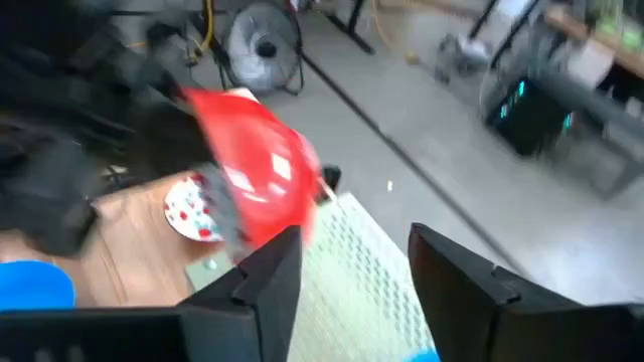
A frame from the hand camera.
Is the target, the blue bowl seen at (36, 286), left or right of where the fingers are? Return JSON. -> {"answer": "left"}
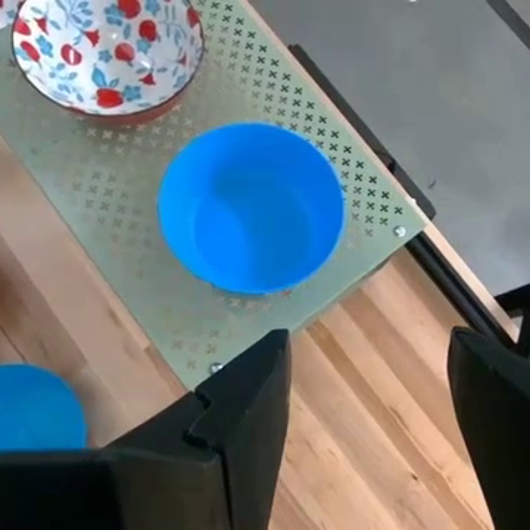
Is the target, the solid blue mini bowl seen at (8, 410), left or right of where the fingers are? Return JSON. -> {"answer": "left"}
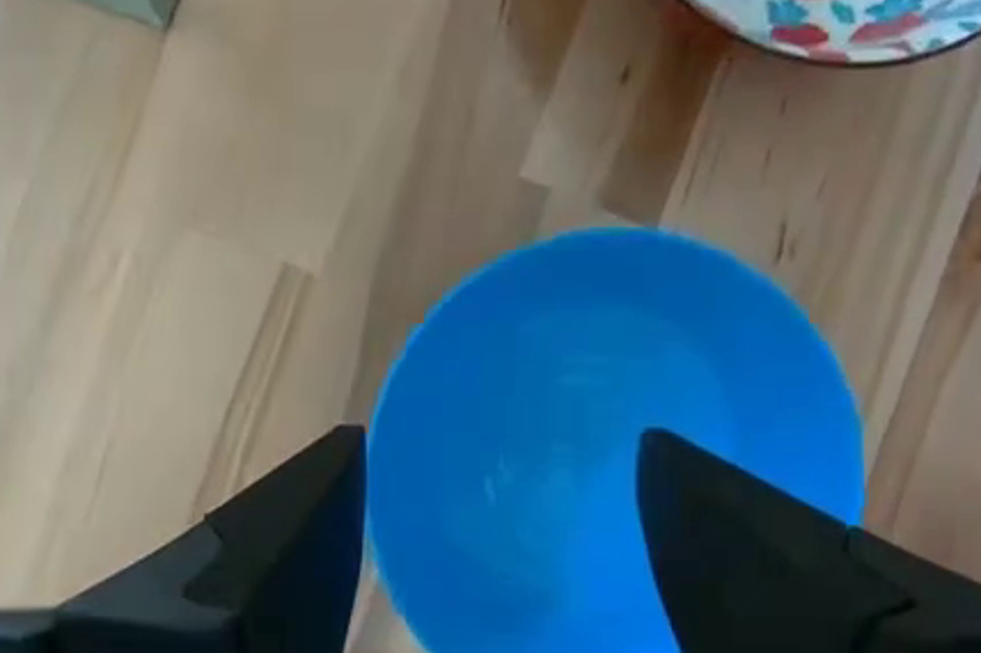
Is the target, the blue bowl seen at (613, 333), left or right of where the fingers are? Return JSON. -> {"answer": "right"}
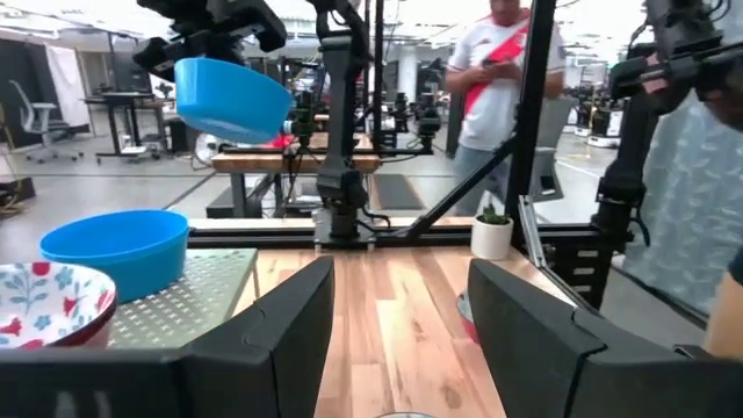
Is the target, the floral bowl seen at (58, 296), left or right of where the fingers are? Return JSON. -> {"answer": "left"}
